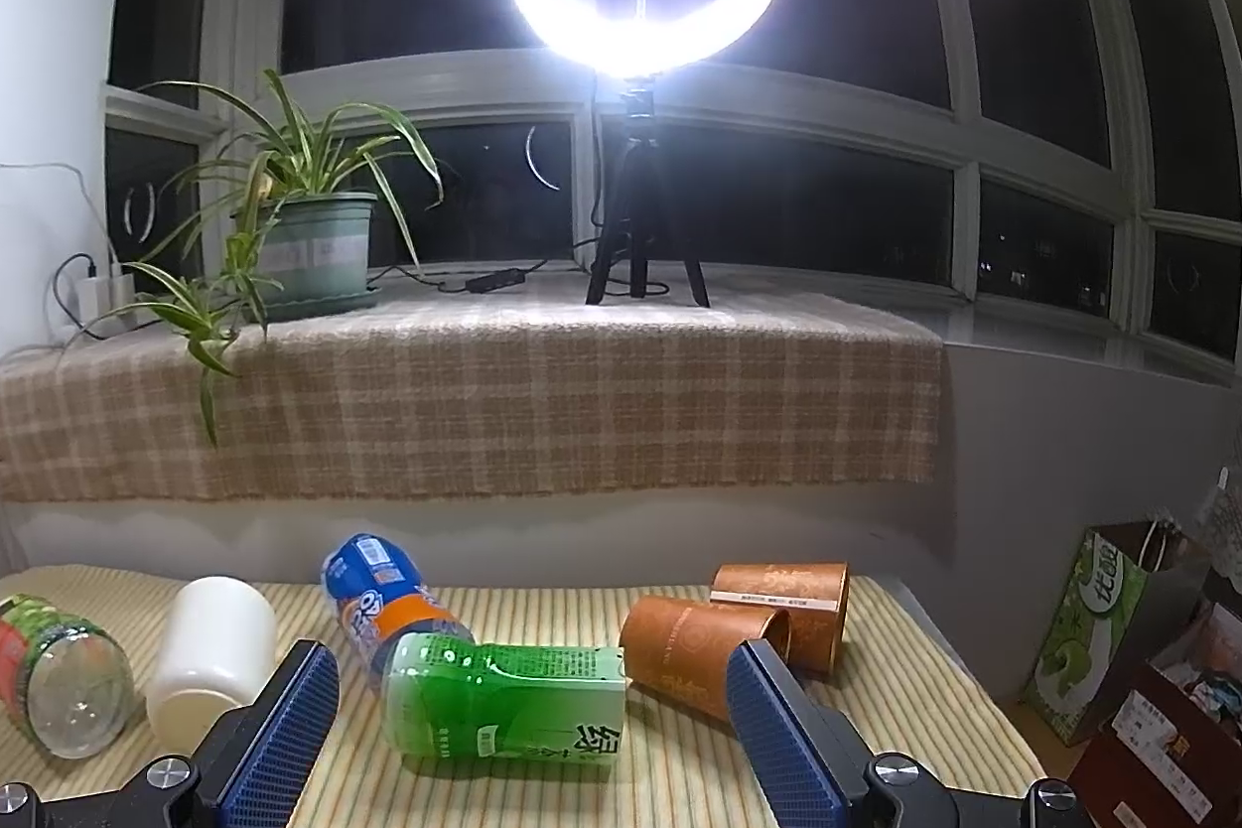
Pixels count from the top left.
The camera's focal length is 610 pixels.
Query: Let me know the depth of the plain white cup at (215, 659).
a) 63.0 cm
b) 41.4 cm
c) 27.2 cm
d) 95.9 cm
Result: c) 27.2 cm
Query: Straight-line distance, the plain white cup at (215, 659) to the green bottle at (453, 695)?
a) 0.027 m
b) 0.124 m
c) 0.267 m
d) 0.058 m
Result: b) 0.124 m
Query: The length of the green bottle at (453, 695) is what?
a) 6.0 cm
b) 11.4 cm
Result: b) 11.4 cm
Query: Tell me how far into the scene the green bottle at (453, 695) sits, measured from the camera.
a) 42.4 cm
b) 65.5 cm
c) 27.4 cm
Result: c) 27.4 cm
